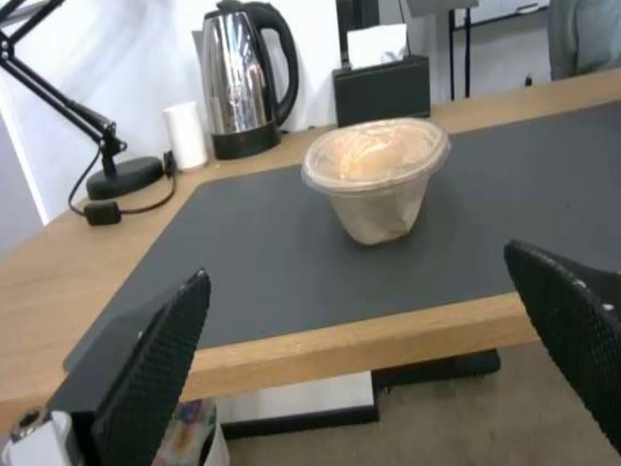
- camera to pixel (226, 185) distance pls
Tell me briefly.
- The depth is 24.1 in.
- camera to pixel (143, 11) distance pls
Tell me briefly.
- The depth is 32.4 in.
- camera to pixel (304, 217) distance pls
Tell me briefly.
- The depth is 17.7 in.
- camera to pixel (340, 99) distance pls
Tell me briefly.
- The depth is 29.0 in.
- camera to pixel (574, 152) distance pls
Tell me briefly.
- The depth is 17.6 in.
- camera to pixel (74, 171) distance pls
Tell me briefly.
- The depth is 37.6 in.
